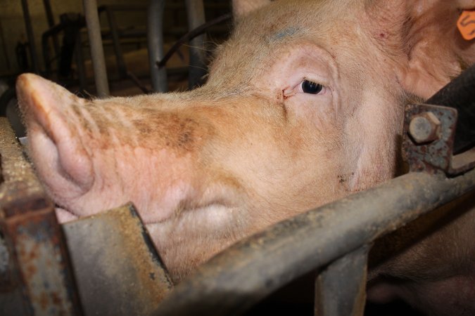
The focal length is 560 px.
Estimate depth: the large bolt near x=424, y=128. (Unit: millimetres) 371 mm
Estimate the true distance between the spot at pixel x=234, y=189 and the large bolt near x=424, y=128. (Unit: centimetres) 17.8 cm
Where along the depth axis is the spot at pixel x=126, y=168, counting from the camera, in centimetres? 43.4 cm
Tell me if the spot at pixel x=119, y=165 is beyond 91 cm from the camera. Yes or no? No
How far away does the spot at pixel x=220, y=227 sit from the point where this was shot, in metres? 0.492 m
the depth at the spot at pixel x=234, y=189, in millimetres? 488 mm
